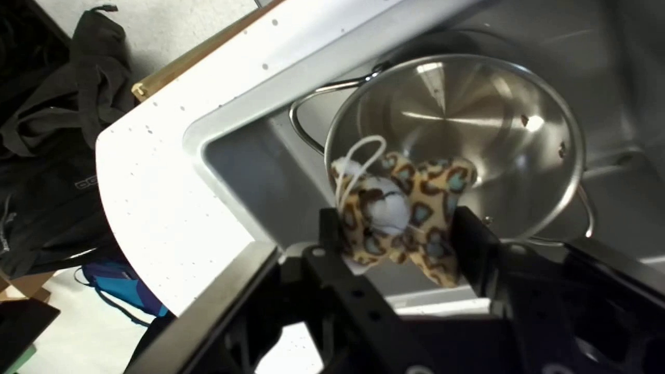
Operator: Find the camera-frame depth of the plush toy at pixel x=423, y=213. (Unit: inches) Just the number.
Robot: 6.0
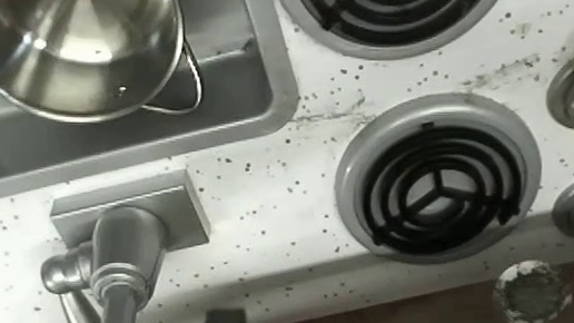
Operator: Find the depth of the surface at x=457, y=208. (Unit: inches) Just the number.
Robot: 21.0
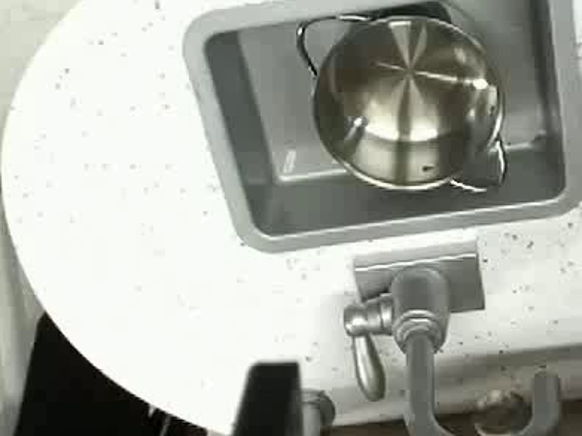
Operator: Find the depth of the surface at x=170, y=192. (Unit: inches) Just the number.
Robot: 31.7
